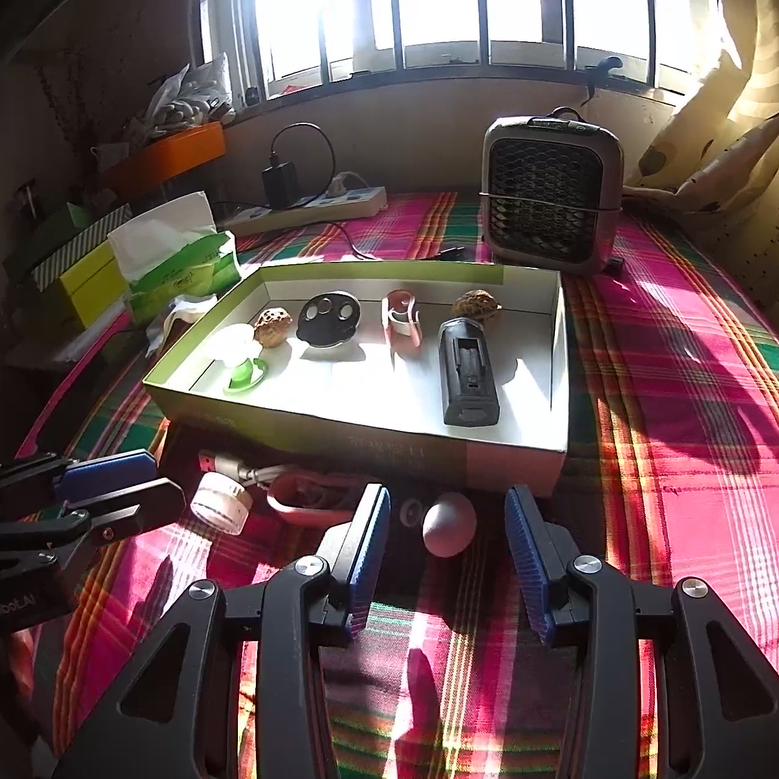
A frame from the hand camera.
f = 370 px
Depth-wise, of the shallow cardboard box and the black case, the nearer is the shallow cardboard box.
The actual distance between the pink egg at (450, 522) and the black case at (469, 372) is close to eight centimetres.
The span of the pink egg from edge to edge is two centimetres.
Of the small grey heater and the pink egg, the one in front from the camera's view is the pink egg.
